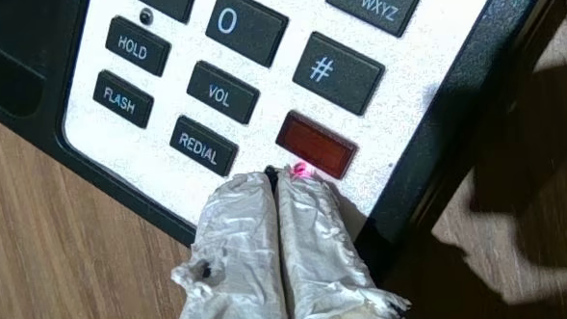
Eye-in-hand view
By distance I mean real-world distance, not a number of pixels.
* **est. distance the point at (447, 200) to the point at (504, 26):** 2.2 in
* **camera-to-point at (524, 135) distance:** 5.7 in
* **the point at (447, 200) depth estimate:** 6.0 in
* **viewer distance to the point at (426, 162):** 4.6 in
